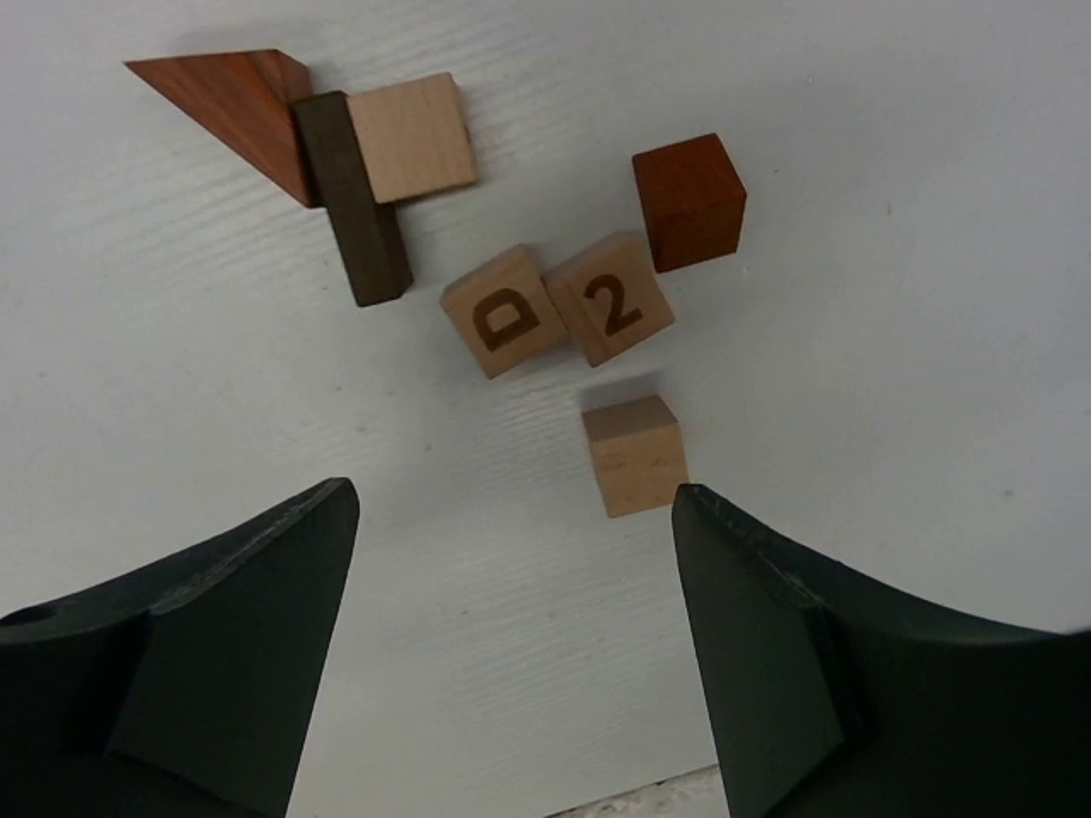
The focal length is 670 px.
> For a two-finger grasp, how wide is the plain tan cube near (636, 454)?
Somewhere near 3 cm.
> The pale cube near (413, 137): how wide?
3 cm wide.
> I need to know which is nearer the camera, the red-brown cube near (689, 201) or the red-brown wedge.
The red-brown wedge sits closer.
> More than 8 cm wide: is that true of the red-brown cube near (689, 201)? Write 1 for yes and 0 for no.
0
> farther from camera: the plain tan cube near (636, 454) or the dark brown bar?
The plain tan cube is further away.
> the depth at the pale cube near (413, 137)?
About 18 cm from the camera.
